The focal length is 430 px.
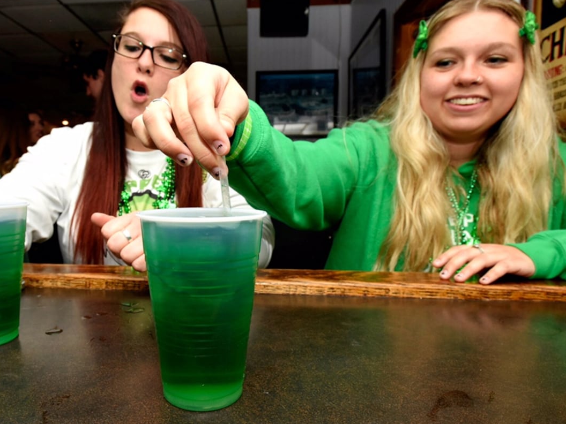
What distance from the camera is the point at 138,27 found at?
1294 mm

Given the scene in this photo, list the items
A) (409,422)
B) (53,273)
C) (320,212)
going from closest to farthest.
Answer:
(409,422) < (53,273) < (320,212)

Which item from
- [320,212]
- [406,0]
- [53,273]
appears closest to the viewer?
[53,273]

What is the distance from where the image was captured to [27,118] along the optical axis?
2.60 meters

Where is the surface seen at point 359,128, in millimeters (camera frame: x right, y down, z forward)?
(227, -251, 1300)

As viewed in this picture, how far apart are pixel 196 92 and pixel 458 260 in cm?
60

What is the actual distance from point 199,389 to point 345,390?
142 millimetres

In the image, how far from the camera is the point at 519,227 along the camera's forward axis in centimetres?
116

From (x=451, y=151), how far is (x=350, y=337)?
926 mm

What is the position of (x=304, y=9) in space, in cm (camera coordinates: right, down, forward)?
(21, -196, 414)

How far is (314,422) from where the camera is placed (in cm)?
37

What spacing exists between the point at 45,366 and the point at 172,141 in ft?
0.92

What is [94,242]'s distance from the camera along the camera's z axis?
45.9 inches

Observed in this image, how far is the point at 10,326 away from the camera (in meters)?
0.52

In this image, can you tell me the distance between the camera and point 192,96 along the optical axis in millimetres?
492

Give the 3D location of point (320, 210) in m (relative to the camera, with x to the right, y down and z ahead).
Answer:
(0.09, 0.00, 1.06)

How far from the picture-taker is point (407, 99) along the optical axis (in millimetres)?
1285

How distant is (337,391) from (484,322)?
0.31 meters

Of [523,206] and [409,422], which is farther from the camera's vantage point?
[523,206]

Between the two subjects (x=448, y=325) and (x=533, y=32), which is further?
(x=533, y=32)

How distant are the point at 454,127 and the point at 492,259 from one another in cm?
50

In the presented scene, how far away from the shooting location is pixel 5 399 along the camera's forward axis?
1.27 ft

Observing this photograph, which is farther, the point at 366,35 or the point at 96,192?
the point at 366,35
